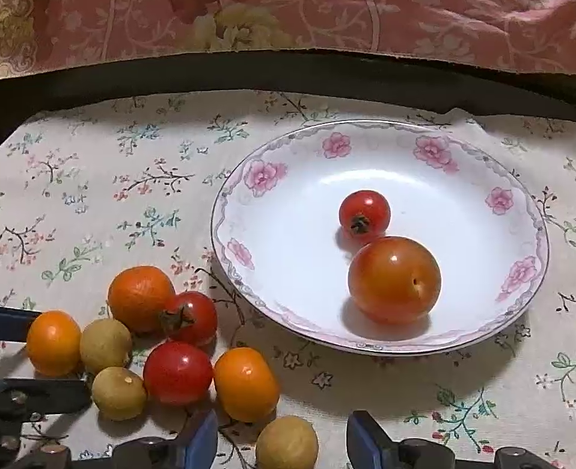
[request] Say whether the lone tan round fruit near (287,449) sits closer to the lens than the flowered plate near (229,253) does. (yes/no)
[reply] yes
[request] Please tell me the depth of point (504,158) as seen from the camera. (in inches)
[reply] 11.9 inches
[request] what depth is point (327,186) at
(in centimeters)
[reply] 28.8 centimeters
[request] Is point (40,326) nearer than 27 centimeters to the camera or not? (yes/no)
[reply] yes
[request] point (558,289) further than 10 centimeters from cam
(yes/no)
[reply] yes
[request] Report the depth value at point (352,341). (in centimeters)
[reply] 17.9 centimeters
